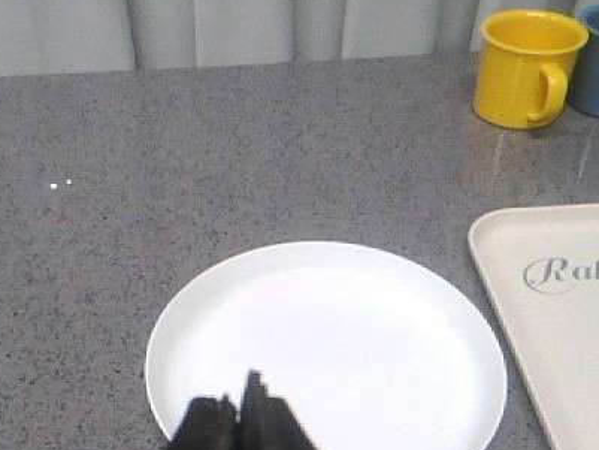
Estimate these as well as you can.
<question>Range to the yellow cup located at x=531, y=47?</question>
<answer>57.4 cm.</answer>
<question>Do you know how wide the yellow cup located at x=531, y=47 is?</question>
<answer>6.5 cm.</answer>
<question>How far does the yellow cup located at x=531, y=47 extend at its longest?</question>
<answer>9.5 cm.</answer>
